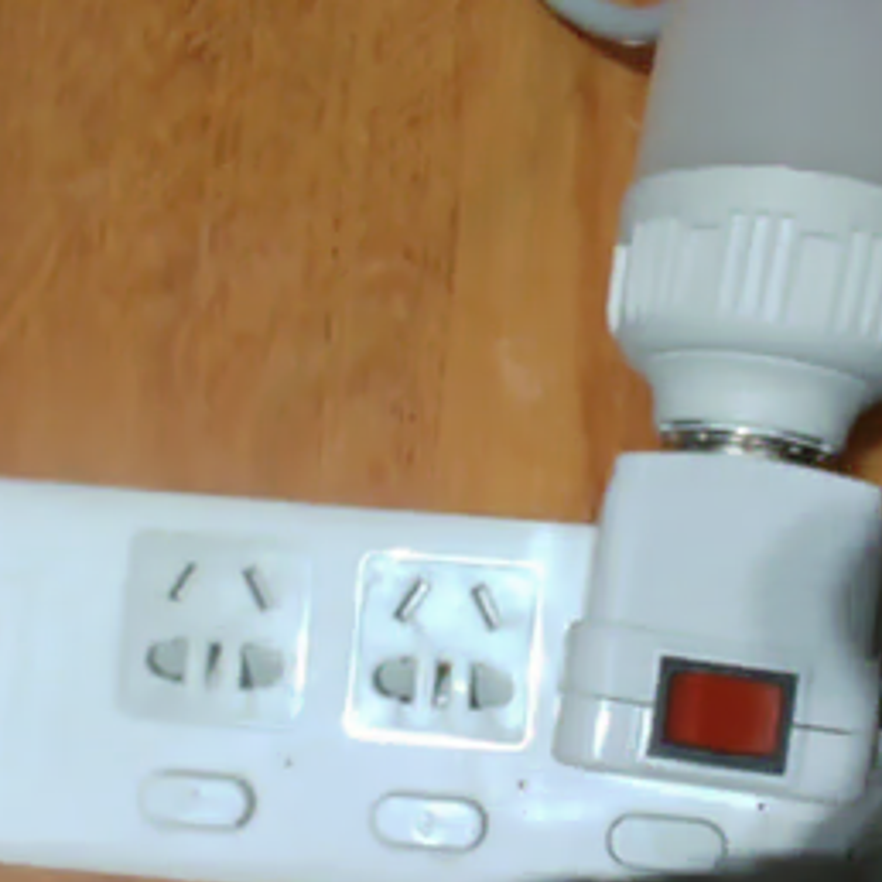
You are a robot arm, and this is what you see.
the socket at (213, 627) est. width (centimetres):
3.4
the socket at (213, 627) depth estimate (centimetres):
27.9
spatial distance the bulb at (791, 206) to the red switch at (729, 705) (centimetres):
6.8
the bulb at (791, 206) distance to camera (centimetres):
20.9
